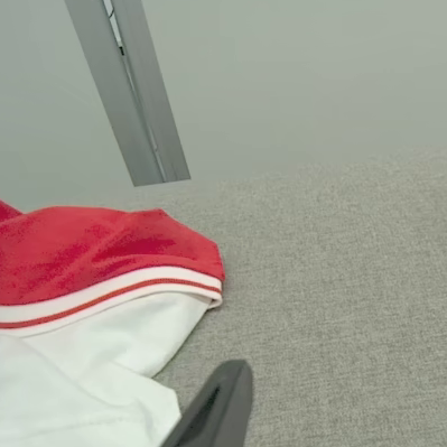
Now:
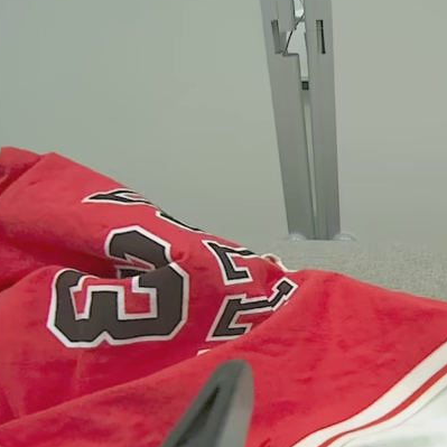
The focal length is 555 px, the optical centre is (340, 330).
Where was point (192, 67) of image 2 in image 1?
out of view
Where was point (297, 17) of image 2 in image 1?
out of view
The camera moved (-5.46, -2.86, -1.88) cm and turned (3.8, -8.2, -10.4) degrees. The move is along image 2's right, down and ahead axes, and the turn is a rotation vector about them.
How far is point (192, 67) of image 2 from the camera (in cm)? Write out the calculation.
In image 1: out of view, so can't triangulate
Depth by eye: about 67.4 cm
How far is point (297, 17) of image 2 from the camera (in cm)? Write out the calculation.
In image 1: out of view, so can't triangulate
Depth by eye: about 63.1 cm
